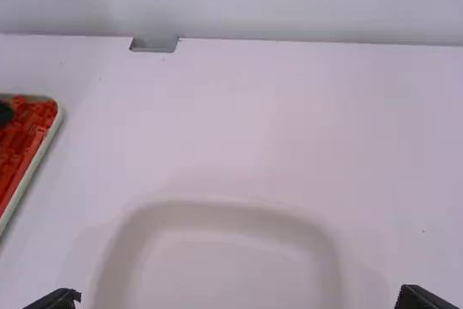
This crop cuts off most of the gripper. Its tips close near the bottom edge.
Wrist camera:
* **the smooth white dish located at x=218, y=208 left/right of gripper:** Left
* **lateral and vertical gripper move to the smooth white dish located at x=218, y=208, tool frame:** 0.017 meters to the left / 0.070 meters down
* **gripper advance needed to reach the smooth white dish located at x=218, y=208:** 0.177 meters
